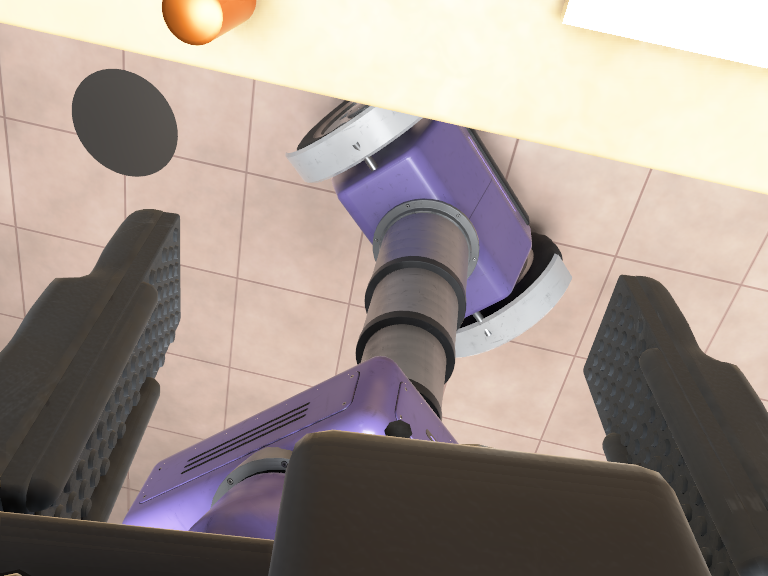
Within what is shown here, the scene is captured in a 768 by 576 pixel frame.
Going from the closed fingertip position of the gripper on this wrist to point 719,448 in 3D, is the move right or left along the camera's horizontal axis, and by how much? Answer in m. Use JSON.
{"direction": "right", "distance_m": 0.050}

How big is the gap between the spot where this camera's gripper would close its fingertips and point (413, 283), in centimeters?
89.2

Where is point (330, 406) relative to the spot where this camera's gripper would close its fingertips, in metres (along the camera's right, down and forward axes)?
(-0.047, 0.096, 0.422)

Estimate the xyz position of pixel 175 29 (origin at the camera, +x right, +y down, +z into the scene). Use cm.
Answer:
(-16.0, -19.9, 54.1)

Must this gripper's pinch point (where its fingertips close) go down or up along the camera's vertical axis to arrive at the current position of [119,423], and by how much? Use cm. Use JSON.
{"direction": "down", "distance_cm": 2.2}

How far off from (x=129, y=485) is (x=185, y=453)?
1804 millimetres

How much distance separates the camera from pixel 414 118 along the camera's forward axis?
48.33 inches

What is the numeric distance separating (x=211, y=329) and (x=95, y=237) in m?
0.38

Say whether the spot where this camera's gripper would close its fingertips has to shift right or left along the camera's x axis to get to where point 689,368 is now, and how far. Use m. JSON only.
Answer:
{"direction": "right", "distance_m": 0.052}

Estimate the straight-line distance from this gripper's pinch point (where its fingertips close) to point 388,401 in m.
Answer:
0.42

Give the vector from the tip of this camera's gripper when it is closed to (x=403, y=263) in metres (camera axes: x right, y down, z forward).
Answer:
(0.028, -0.040, 0.932)

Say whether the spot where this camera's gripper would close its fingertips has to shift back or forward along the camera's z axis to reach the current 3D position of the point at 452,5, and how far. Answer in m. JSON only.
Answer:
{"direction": "forward", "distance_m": 0.431}

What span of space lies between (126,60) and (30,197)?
480 mm

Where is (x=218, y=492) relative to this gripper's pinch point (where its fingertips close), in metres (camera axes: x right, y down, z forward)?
(-0.141, 0.169, 0.428)

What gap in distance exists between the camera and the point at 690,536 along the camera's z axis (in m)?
0.05

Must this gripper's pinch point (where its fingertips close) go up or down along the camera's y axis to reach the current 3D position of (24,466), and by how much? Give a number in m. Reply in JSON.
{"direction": "down", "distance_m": 0.020}

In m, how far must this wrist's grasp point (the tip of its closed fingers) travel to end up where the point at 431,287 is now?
0.90

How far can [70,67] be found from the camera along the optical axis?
63.31 inches

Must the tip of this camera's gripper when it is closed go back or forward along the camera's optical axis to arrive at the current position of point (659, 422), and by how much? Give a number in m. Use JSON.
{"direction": "back", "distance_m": 0.032}

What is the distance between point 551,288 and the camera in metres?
1.39
